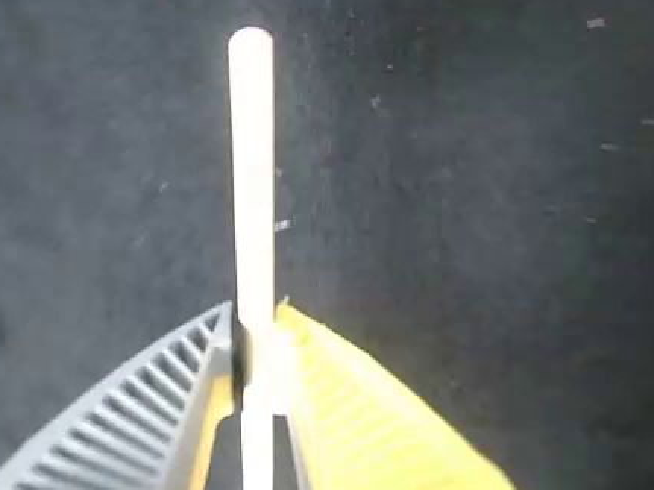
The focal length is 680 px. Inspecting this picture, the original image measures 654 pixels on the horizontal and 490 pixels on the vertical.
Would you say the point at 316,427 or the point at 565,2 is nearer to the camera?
the point at 316,427

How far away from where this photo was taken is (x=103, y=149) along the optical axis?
0.18 meters

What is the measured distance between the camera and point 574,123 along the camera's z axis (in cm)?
18.5

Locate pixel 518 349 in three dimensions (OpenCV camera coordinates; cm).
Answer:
(5.9, 3.2, 21.5)

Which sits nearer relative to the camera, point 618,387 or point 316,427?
point 316,427

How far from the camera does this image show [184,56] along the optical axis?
0.17 metres

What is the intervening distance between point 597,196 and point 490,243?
31mm

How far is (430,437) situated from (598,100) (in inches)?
4.77

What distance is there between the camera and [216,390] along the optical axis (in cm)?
11.3

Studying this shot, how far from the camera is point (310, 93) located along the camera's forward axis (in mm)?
178

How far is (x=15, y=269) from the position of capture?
19.5 cm

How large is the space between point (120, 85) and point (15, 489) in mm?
116

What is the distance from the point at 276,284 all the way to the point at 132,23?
0.08 metres

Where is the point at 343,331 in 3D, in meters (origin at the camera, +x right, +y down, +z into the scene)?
(0.005, 0.026, 0.209)

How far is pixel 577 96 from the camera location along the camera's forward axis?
182 mm

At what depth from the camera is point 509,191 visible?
0.636 feet

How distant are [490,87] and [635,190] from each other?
0.05 meters

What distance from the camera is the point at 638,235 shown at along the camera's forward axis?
0.20 m

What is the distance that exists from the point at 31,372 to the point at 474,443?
14.2 centimetres

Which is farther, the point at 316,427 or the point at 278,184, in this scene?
the point at 278,184

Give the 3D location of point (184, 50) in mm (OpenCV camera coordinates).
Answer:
(-36, -49, 171)
